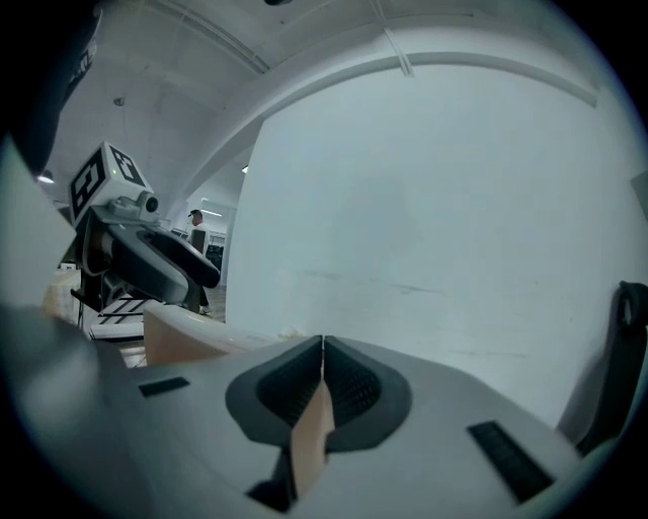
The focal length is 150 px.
- Estimate the depth separation of the point at column 220, row 160 relative to the point at column 393, row 148. Give it in cm. Roughly is fine. Write numbers in words.
- One hundred centimetres
- Estimate the depth separation of the point at column 234, row 257 relative to the point at column 395, row 256. Give it in cm. Roughly is fine. Write numbers in words.
- Forty-three centimetres
- Estimate the depth separation of the point at column 217, row 193 relative to the point at column 262, row 180. Give it in cm. Roughly is fine. Write numbers in words.
- Two hundred eighty-one centimetres
